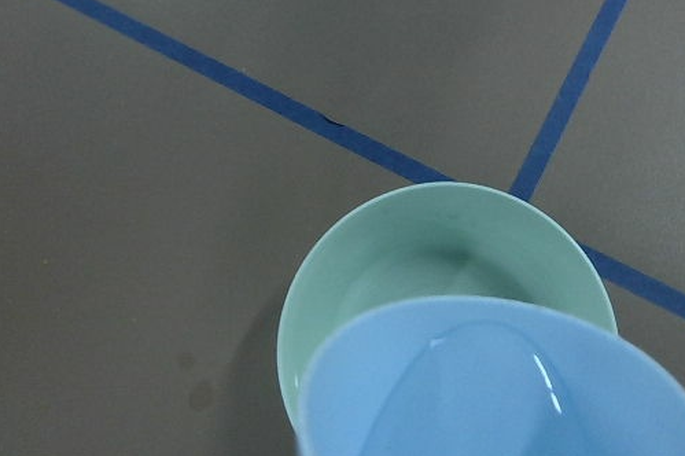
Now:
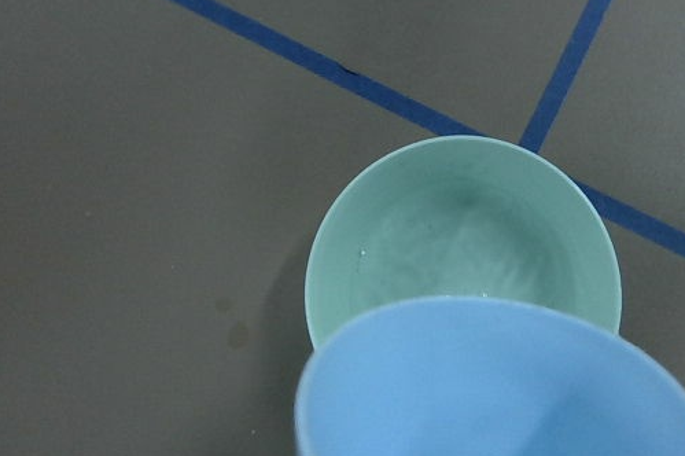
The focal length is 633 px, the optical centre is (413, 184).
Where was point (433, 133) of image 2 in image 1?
[419, 183]
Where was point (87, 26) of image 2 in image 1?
[65, 72]
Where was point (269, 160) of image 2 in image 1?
[246, 209]
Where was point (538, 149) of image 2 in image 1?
[527, 203]
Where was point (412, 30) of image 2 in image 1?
[399, 84]
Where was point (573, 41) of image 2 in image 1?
[560, 98]
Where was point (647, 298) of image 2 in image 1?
hidden
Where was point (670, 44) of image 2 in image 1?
[656, 103]
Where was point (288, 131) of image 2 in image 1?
[268, 180]
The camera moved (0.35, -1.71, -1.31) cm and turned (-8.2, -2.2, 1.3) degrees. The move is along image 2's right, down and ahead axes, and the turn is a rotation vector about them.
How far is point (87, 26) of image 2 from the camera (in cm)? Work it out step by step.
Match in image 1: (65, 72)
Lens distortion: small
Corrected for the turn = (65, 72) rotated by (8.2, 2.2, -1.3) degrees = (81, -13)
Parallax in y = -13 - 26 = -39 px
Pixels from centre = -13 - 184 = -197 px
Depth = (focal length * move down - pixels from centre * move ahead) / parallax = (633 * (-1.71) - (-197) * (-1.31)) / (-39) = (-1082.43 - 258.07) / (-39) = -1340.5 / (-39) = 34.4 cm
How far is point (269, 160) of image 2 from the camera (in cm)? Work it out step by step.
Match in image 1: (246, 209)
Lens distortion: small
Corrected for the turn = (246, 209) rotated by (8.2, 2.2, -1.3) degrees = (271, 122)
Parallax in y = 122 - 160 = -38 px
Pixels from centre = 122 - 184 = -62 px
Depth = (focal length * move down - pixels from centre * move ahead) / parallax = (633 * (-1.71) - (-62) * (-1.31)) / (-38) = (-1082.43 - 81.22) / (-38) = -1163.65 / (-38) = 30.6 cm
